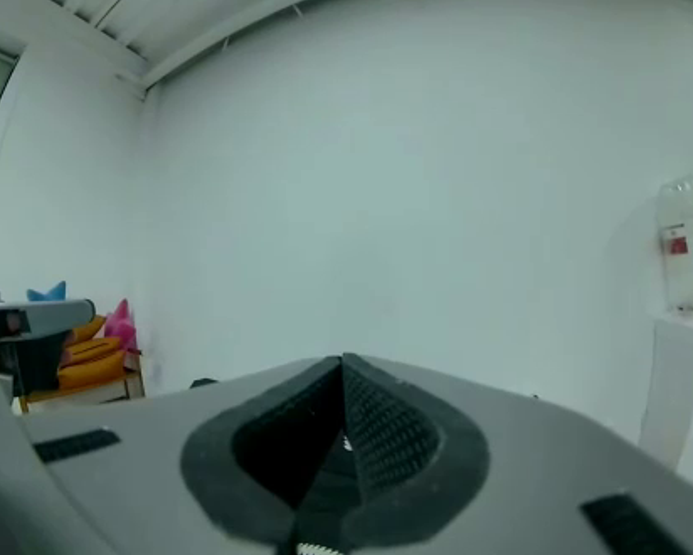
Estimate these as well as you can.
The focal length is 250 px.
d(point (545, 254), point (515, 44)) (centimetres) ... 92
which nearer point (175, 172) or point (515, 44) ... point (515, 44)
camera-to-point (217, 105) distance (centimetres) ... 119
camera depth of point (197, 147) (centimetres) ... 124
point (222, 258) camera range (centimetres) ... 118
point-to-point distance point (308, 93)–point (175, 172) (centimetres) ... 97
